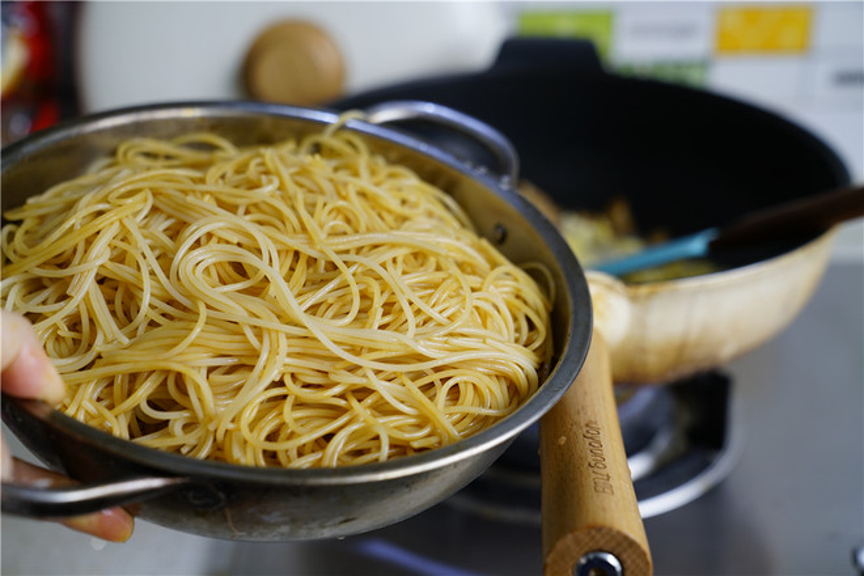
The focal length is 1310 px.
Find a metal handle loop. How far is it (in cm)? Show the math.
Pixel: (454, 123)
Endpoints: (371, 106), (517, 157)
Apparent size = √((517 − 371)² + (157 − 106)²) = 155 px
Physical size ≈ 7.4 cm
Depth = focal length × physical size ÷ apparent size = 1310 × 7.4 ÷ 155 = 62.5 cm
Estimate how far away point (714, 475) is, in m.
0.708
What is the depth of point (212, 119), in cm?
62.5
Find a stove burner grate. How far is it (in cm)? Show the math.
Pixel: (653, 447)
Endpoints: (449, 504), (732, 420)
Apparent size = √((732 − 449)² + (504 − 420)²) = 295 px
Physical size ≈ 16.0 cm
Depth = focal length × physical size ÷ apparent size = 1310 × 16.0 ÷ 295 = 71.1 cm
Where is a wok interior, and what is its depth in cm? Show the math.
Pixel: (638, 147)
Endpoints: (335, 104), (846, 182)
Apparent size = √((846 − 335)² + (182 − 104)²) = 517 px
Physical size ≈ 33.5 cm
Depth = focal length × physical size ÷ apparent size = 1310 × 33.5 ÷ 517 = 84.9 cm
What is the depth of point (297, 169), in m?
0.592
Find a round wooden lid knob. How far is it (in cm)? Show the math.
Pixel: (293, 64)
Endpoints: (245, 62), (343, 68)
Apparent size = √((343 − 245)² + (68 − 62)²) = 98 px
Physical size ≈ 6.1 cm
Depth = focal length × physical size ÷ apparent size = 1310 × 6.1 ÷ 98 = 81.5 cm
